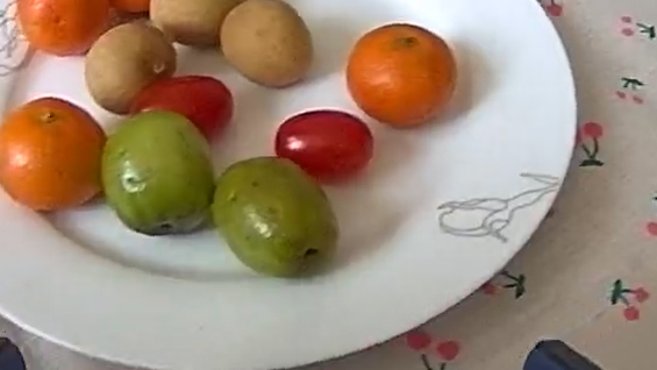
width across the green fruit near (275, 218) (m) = 0.027
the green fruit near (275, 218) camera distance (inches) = 8.2
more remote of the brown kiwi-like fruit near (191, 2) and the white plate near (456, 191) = brown kiwi-like fruit
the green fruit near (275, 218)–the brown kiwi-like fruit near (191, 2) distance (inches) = 3.6
